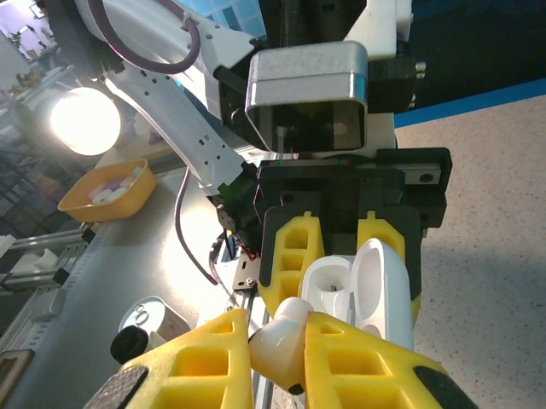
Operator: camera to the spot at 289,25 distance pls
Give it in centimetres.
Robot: 18.1 cm.
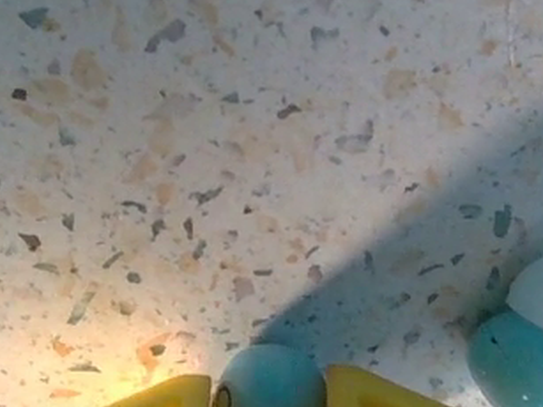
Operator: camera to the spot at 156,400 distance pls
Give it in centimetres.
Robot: 8.3 cm.
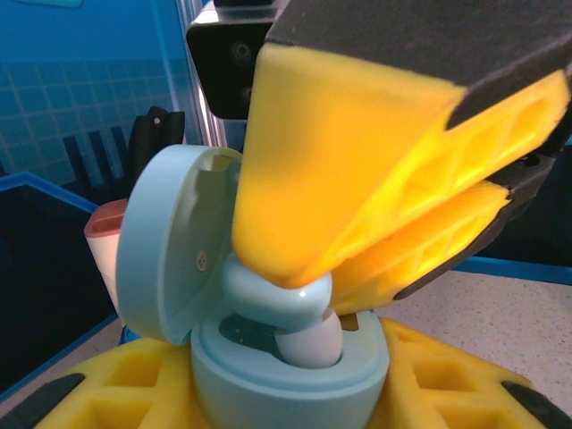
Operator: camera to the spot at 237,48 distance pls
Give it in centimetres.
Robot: 12.5 cm.
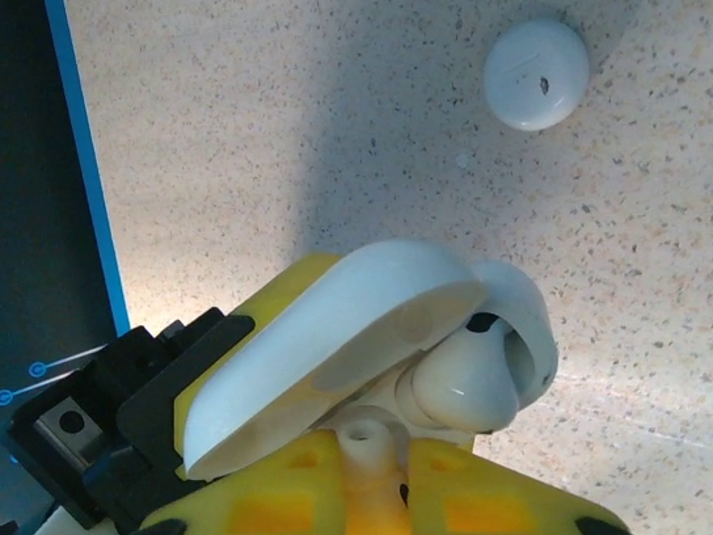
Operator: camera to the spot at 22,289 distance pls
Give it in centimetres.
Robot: 59.3 cm.
